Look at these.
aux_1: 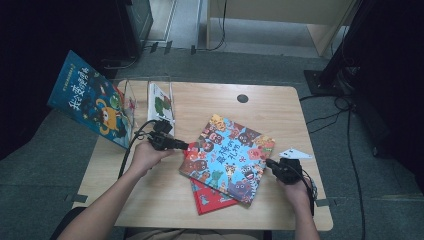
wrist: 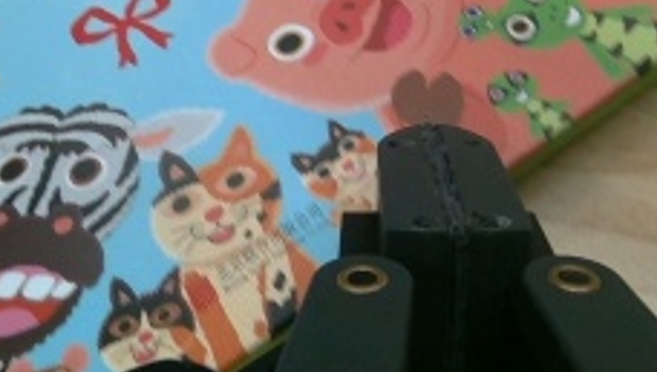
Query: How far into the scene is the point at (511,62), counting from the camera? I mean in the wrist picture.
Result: Roughly 0.124 m
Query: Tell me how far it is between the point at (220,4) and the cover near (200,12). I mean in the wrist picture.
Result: Roughly 0.005 m
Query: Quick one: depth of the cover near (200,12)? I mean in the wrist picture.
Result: Roughly 0.143 m
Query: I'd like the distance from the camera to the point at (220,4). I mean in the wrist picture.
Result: Roughly 0.143 m
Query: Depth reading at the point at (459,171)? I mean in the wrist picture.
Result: Roughly 0.082 m
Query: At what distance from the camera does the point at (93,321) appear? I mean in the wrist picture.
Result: Roughly 0.114 m
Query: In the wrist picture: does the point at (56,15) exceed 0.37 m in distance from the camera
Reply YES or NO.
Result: NO
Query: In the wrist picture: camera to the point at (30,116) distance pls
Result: Roughly 0.137 m
